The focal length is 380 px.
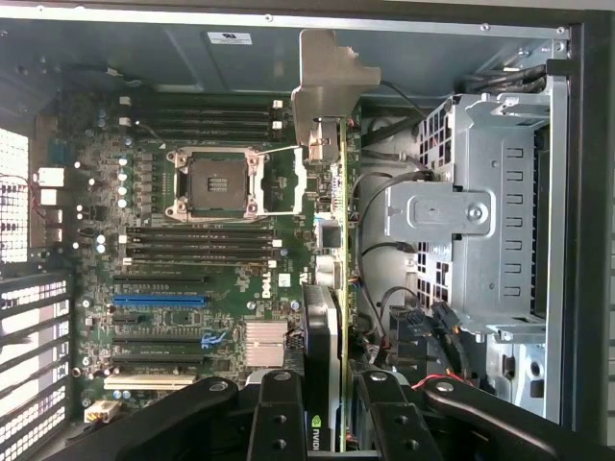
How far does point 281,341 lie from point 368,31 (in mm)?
280

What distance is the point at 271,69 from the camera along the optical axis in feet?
1.056

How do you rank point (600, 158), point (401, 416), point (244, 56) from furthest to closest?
point (244, 56) → point (600, 158) → point (401, 416)

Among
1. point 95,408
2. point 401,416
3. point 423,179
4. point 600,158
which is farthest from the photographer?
point 95,408

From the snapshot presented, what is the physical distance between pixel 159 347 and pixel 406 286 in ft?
0.866

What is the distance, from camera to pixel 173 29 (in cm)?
25.8

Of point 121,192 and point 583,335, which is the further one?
point 121,192

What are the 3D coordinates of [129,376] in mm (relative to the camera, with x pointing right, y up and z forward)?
(-177, -141, 374)

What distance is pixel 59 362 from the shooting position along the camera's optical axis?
0.356m

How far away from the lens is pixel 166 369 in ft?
1.244

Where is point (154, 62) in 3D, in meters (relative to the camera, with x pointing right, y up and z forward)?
(-0.128, 0.145, 0.316)

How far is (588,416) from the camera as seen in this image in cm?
24.1

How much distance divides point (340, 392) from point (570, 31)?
0.888ft

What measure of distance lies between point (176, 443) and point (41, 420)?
343mm

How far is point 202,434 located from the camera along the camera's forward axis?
0.297ft

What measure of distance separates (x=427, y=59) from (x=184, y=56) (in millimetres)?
191

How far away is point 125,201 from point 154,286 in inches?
3.51

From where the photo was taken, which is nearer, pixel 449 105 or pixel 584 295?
pixel 584 295

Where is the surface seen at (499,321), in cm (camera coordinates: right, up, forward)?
(14.6, -6.6, 28.5)

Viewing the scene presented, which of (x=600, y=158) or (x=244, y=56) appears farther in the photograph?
(x=244, y=56)

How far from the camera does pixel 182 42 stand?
0.911 feet

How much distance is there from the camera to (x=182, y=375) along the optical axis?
1.245ft

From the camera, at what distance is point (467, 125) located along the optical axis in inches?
12.01
